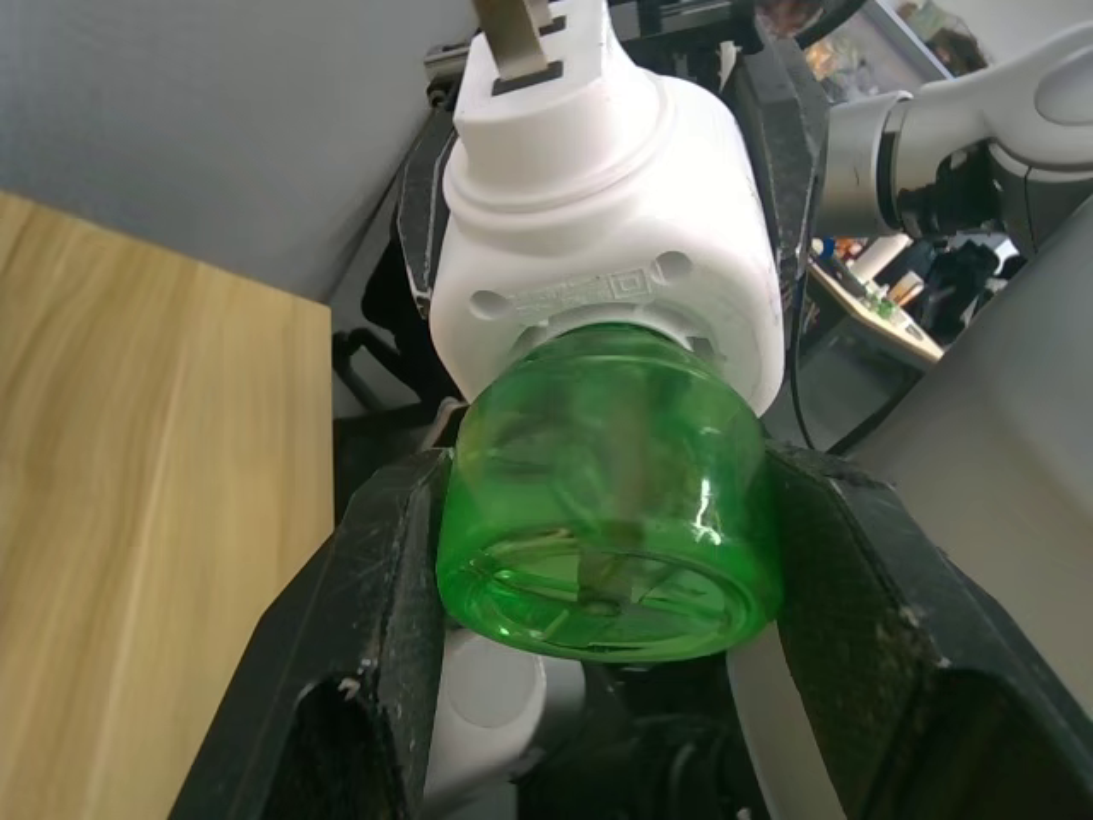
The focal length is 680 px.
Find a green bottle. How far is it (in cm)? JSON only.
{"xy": [608, 533], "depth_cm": 7.5}
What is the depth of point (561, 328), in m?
0.10
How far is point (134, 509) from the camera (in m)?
0.34
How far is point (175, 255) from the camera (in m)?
0.48
